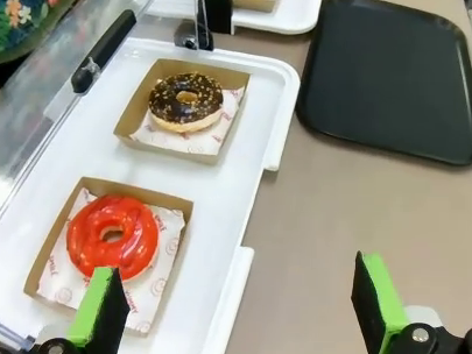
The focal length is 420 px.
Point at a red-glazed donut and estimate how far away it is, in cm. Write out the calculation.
Position in the image: (108, 213)
Edge pixels: (68, 232), (158, 241)
Span in the image = √((158 − 68)² + (241 − 232)²) = 90 px
Real span ≈ 8.9 cm
Depth = focal length × real span / span in the image = 420 × 8.9 / 90 = 41.5 cm
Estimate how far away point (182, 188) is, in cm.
46.6
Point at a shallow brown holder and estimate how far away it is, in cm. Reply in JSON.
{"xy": [163, 68], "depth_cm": 56.7}
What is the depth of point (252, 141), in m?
0.502
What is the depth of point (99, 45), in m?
0.313
